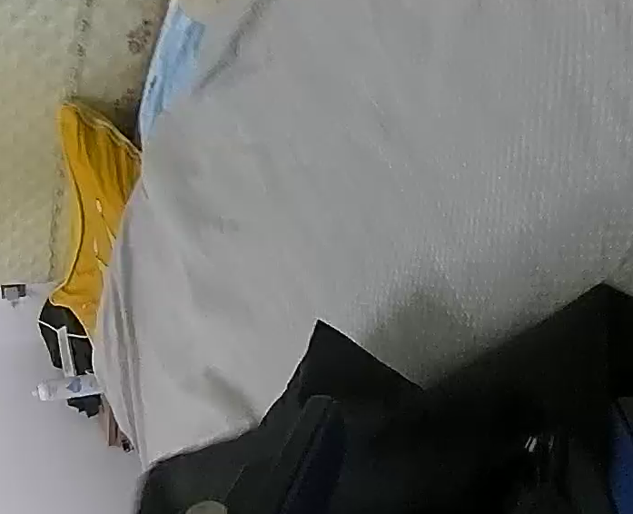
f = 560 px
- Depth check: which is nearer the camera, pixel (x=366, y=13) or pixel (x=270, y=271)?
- Pixel (x=366, y=13).
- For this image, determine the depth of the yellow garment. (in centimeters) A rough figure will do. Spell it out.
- One hundred ten centimetres.
